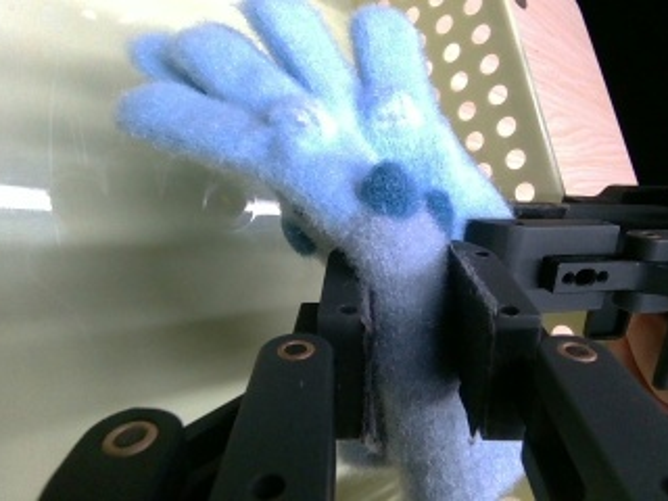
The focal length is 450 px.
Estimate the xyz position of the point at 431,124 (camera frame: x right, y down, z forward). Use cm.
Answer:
(2.2, -2.8, 10.0)

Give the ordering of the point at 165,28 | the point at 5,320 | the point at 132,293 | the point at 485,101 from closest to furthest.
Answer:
the point at 5,320 < the point at 132,293 < the point at 165,28 < the point at 485,101

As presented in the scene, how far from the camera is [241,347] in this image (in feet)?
0.542

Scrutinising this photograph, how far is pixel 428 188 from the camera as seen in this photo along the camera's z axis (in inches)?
3.98

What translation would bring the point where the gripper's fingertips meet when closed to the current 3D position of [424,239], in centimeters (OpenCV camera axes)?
(0.0, -1.0, -1.9)

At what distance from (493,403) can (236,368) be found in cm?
10.9

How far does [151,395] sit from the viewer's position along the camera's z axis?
0.143 m

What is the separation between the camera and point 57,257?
0.135 meters

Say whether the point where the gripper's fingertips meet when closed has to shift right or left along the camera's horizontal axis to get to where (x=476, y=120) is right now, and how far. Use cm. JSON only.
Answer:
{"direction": "right", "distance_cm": 4.6}

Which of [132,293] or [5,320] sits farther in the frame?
[132,293]

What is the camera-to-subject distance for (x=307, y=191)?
0.089 meters

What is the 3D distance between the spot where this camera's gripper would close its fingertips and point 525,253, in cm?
2.9

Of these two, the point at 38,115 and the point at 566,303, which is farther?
the point at 38,115

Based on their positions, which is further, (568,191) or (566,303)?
(568,191)

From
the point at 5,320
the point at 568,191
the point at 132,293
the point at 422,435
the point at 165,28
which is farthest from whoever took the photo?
the point at 568,191

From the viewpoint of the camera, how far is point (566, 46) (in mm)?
526

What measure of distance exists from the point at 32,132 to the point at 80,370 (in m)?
0.070

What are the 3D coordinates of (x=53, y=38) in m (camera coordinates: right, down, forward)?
(-0.087, -0.066, 0.147)

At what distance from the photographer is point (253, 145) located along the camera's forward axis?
88 millimetres

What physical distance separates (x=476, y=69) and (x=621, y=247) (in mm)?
121

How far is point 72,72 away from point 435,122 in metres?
0.118

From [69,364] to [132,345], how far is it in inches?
0.66

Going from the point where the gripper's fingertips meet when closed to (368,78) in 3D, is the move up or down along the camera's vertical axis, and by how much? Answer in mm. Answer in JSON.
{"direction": "up", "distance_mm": 47}

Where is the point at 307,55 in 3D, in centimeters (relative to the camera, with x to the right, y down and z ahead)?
(-0.5, -4.2, 9.9)

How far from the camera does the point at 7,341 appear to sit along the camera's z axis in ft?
0.406

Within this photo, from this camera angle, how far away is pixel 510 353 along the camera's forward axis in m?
0.070
